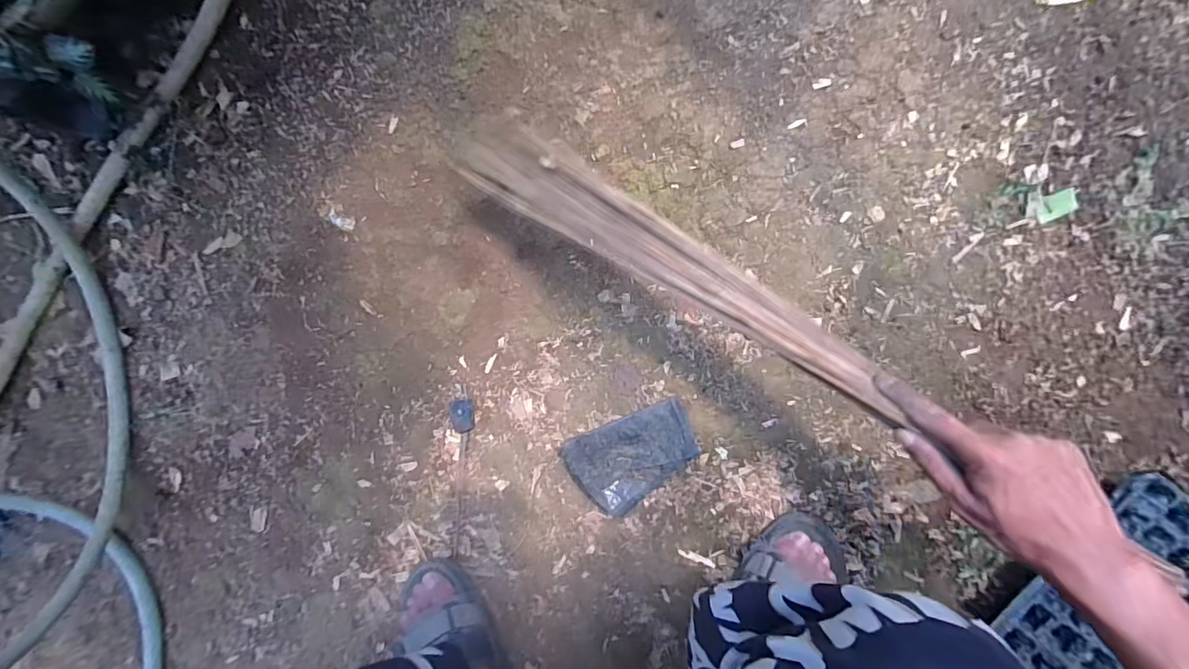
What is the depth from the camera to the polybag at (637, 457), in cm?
59.7
